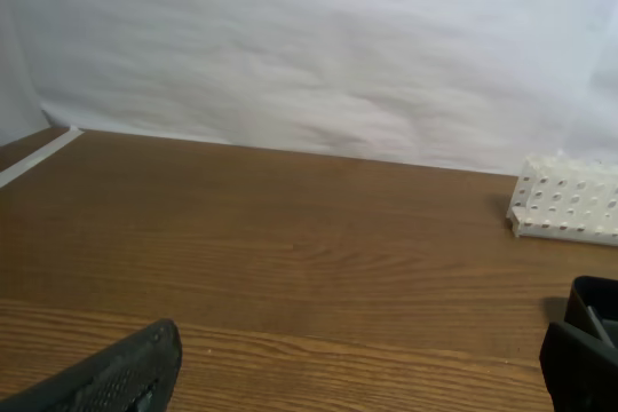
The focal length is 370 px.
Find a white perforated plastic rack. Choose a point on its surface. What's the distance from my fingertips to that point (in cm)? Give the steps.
Where the fingertips would meet: pixel (359, 343), depth ≈ 9.7 cm
White perforated plastic rack: pixel (584, 201), depth ≈ 44.5 cm
Forward = object depth - fingertip depth = 44.5 - 9.7 = 34.8 cm
Right of the fingertips ≈ 27.1 cm
Down from the fingertips ≈ -4.2 cm
Straight-line distance = √(forward² + right² + down²) = √(34.8² + 27.1² + (-4.2)²) = 44.3 cm
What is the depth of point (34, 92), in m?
0.61
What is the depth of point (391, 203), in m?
0.51
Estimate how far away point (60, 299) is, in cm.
31.6
